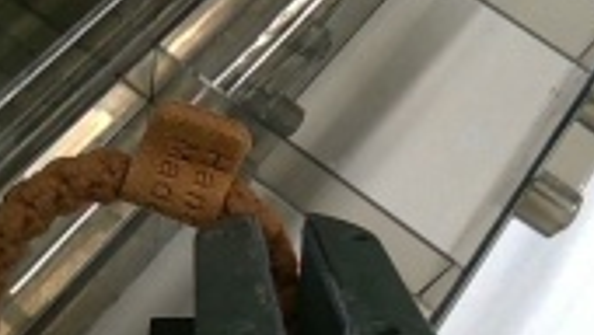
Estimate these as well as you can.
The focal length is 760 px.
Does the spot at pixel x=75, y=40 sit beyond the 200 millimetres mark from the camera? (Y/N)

N

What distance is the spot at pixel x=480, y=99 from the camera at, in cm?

26.4 centimetres

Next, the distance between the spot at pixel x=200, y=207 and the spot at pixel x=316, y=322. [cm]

2.0 centimetres

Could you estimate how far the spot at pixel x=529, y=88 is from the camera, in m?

0.271 metres

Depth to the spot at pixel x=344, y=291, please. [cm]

8.7 centimetres

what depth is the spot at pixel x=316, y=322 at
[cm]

9.0 centimetres

